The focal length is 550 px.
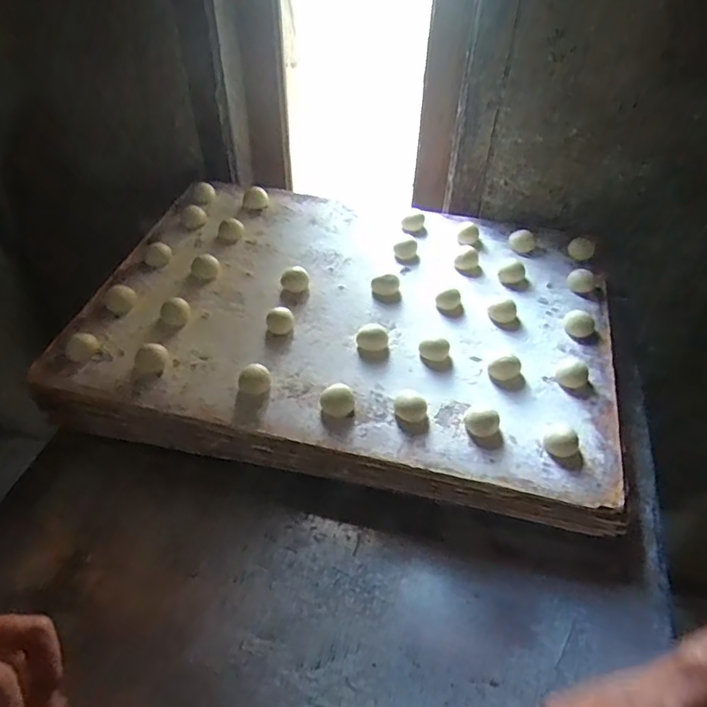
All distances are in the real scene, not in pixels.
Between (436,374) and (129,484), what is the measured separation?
337 mm

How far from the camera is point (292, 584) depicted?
19.00 inches

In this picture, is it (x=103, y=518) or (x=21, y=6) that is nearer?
(x=103, y=518)

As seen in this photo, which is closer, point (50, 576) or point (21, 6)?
point (50, 576)

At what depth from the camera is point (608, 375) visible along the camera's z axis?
1.930 feet

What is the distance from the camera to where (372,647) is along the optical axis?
1.474 ft

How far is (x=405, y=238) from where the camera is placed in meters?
0.743

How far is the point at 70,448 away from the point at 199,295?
227 mm

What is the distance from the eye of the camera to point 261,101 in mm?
897

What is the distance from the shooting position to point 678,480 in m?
1.066

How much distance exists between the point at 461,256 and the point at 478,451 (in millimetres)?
295

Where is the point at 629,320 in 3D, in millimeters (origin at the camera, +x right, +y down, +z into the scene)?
(441, -52, 874)

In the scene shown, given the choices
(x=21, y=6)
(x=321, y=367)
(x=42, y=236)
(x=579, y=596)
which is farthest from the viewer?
(x=42, y=236)

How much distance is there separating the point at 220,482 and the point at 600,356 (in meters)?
0.432

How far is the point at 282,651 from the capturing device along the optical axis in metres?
0.447

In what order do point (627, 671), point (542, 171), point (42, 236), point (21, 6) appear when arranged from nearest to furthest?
point (627, 671) < point (542, 171) < point (21, 6) < point (42, 236)

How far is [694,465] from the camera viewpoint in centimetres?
103.0

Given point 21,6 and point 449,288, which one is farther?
point 21,6

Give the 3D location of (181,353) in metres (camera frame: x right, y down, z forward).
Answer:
(-0.191, 0.000, 0.607)

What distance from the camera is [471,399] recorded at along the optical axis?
1.846 ft

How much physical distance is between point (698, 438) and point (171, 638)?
946mm

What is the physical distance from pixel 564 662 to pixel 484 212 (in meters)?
0.604

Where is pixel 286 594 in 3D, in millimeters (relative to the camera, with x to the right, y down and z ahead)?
(-58, 210, 477)
